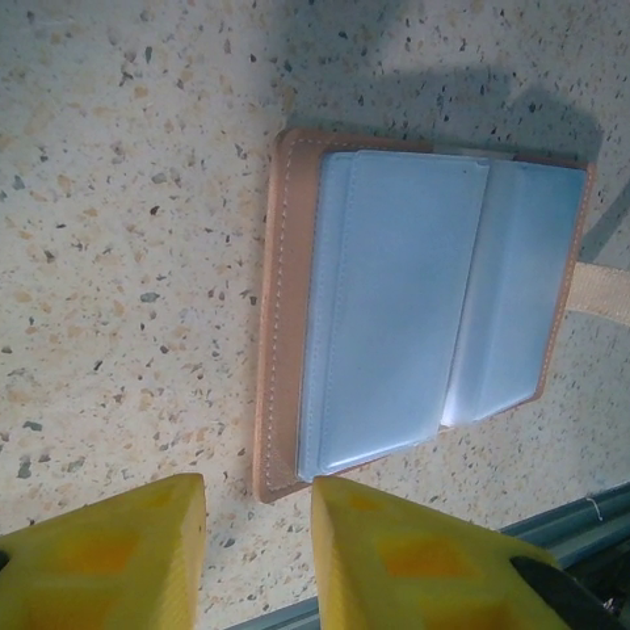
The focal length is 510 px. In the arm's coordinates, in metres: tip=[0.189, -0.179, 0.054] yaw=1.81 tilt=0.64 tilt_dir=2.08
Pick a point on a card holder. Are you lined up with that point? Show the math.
Card holder: pixel (421, 302)
Spot straight below the gripper: (155, 405)
Error right in the picture ≈ 0.084 m
Error up in the picture ≈ 0.016 m
Picture right, in the arm's axes = (cos(yaw), sin(yaw)) = (cos(1.81), sin(1.81)) = (-0.237, 0.972)
Picture up, in the arm's axes = (-sin(yaw), cos(yaw)) = (-0.972, -0.237)
Move = error right * picture right + error up * picture up = 0.084 * (-0.237, 0.972) + 0.016 * (-0.972, -0.237) = (-0.035, 0.078) m
Target = tip + move = (0.189, -0.179) + (-0.035, 0.078) = (0.154, -0.101) m
Length of the move = sqrt((-0.035)^2 + 0.078^2) = 0.085 m
Lined up (within 0.02 m)? 0.085 >= 0.02, so no
